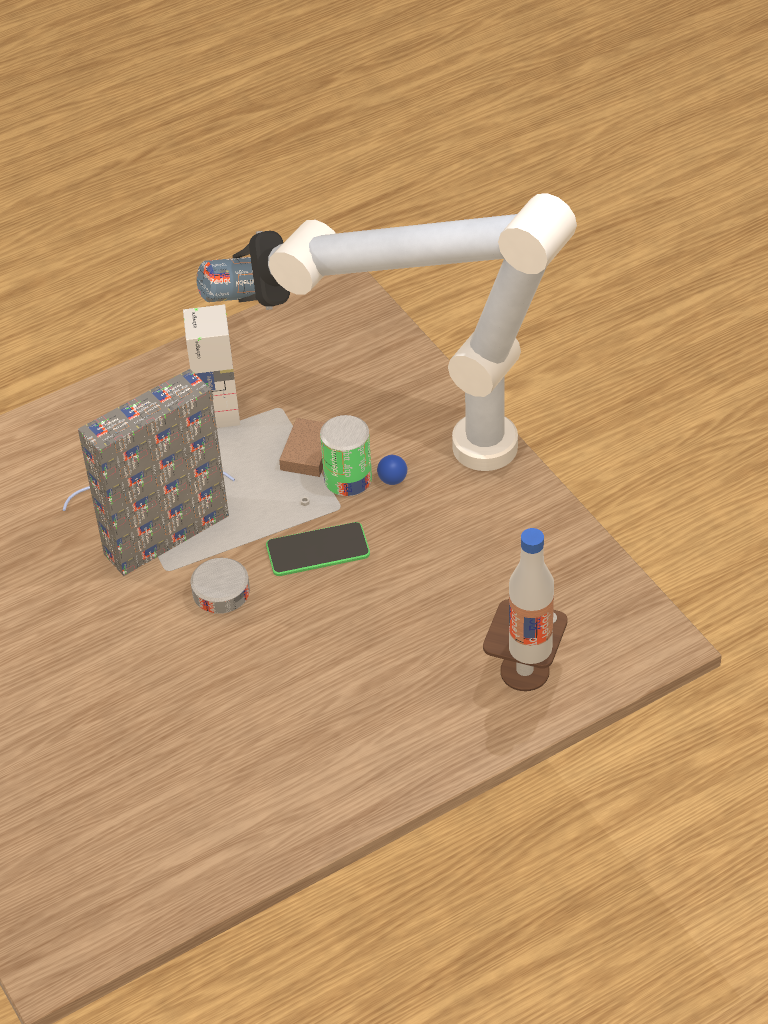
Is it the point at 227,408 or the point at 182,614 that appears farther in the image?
the point at 227,408

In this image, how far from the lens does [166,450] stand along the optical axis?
311.4cm

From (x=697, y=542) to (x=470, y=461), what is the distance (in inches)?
39.45

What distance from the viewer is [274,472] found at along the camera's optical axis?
3.356m

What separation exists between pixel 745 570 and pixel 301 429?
115.1 cm

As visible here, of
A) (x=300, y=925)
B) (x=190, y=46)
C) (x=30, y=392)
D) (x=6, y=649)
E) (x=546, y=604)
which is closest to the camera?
(x=546, y=604)

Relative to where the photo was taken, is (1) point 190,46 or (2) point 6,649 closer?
(2) point 6,649

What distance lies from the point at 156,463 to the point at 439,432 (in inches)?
19.93

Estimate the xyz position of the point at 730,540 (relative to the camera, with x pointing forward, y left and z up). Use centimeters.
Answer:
(420.0, -67.4, -5.5)

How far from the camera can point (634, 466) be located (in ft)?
14.242

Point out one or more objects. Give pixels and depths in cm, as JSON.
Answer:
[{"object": "can", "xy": [220, 585], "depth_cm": 316.1}]

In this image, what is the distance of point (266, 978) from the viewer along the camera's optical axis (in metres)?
3.597

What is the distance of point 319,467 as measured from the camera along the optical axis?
10.933 ft

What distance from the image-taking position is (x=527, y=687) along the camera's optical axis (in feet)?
10.000

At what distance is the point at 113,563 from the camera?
3236mm

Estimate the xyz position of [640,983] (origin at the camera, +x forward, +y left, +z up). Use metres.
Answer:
(3.563, -0.423, -0.778)

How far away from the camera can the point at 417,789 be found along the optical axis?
2.949 meters

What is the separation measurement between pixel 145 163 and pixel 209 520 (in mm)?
1980
